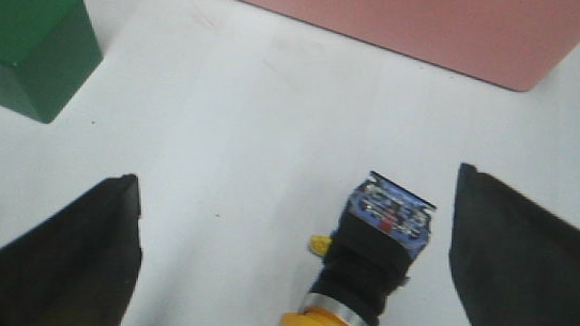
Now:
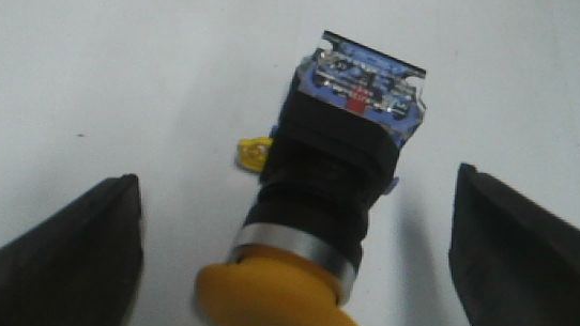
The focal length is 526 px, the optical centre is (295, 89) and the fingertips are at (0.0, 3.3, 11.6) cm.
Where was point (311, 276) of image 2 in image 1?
out of view
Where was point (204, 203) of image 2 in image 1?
[287, 271]
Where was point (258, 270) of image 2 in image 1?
[315, 322]
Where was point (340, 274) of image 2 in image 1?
out of view
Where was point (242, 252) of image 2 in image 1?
[306, 309]
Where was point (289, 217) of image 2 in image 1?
[335, 293]
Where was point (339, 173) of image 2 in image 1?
[369, 270]
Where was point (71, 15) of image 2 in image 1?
[215, 132]
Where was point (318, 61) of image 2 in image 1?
[364, 192]
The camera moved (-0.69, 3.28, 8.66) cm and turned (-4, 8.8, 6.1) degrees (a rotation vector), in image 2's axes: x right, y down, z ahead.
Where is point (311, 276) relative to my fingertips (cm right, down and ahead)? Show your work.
In image 1: out of view, so can't triangulate
Depth by eye ≈ 9.8 cm
Right of the camera = (x - centre x) * depth / focal length = (311 - 295) * 9.8 / 526 = 0.3 cm
Down from the camera = (y - centre y) * depth / focal length = (276 - 89) * 9.8 / 526 = 3.5 cm
From the fingertips = (right, down, depth) - fingertips = (0.3, 3.5, 9.8) - (0.0, 3.3, 11.6) = (0.3, 0.2, -1.8) cm
Would the fingertips close on that exact spot? yes
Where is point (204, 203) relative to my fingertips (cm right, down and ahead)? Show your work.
In image 1: (287, 271)
Lens distortion: small
With the camera's turn undone = (287, 271) rotated by (4, -8.8, -6.1) degrees = (224, 237)
Parallax in y = 237 - 203 = 34 px
Pixels from centre = 237 - 89 = 148 px
Depth = (focal length * move down - pixels from centre * move ahead) / parallax = (526 * 3.28 - 148 * 8.66) / 34 = (1725.28 - 1281.68) / 34 = 443.6 / 34 = 13.0 cm
Right of the camera = (x - centre x) * depth / focal length = (204 - 295) * 13.0 / 526 = -2.2 cm
Down from the camera = (y - centre y) * depth / focal length = (203 - 89) * 13.0 / 526 = 2.8 cm
From the fingertips = (right, down, depth) - fingertips = (-2.2, 2.8, 13.0) - (0.0, 3.3, 11.6) = (-2.2, -0.5, 1.4) cm
Would the fingertips close on that exact spot? no
